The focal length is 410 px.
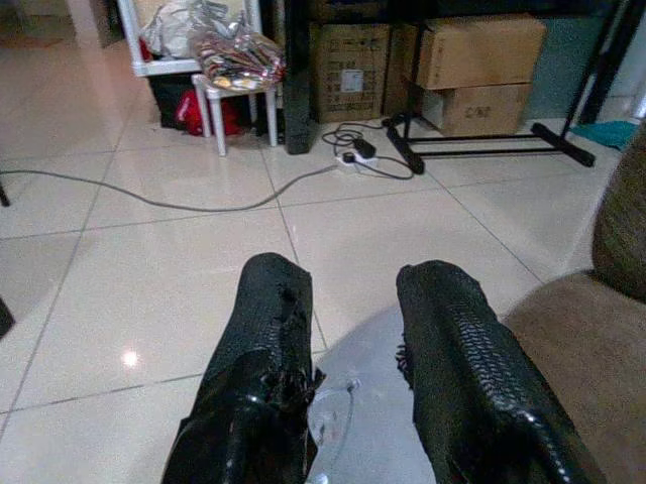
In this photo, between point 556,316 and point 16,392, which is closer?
point 556,316

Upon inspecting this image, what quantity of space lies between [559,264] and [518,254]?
9.4 centimetres

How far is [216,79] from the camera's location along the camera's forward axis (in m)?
1.327

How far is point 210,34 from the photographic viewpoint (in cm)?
129.2

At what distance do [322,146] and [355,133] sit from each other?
183 mm

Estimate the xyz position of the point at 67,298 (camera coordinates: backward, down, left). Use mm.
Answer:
(-909, 136, 566)

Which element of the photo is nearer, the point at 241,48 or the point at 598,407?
the point at 598,407

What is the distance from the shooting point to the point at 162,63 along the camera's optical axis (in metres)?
1.554

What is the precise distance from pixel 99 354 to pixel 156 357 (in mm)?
115

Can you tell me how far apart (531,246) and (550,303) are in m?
0.732

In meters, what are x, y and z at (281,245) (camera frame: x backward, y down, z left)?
(-1.053, 0.020, 0.107)

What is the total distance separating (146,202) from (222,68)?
49.2cm

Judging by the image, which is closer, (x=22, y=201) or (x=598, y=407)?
(x=598, y=407)

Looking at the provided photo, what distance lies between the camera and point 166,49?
1587 millimetres

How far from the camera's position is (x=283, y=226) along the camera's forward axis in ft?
3.676

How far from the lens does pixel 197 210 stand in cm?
118.6

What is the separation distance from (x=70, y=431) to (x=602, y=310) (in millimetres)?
773

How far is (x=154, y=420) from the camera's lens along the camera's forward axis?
0.685 metres

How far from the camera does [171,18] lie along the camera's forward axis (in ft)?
5.104

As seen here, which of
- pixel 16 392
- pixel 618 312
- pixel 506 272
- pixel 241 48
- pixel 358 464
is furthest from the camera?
pixel 241 48

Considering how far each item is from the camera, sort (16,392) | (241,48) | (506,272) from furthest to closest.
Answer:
(241,48) → (506,272) → (16,392)

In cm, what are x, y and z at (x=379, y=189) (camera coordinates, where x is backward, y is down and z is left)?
(-128.9, -15.2, -17.5)

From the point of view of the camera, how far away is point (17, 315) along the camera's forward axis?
2.881ft
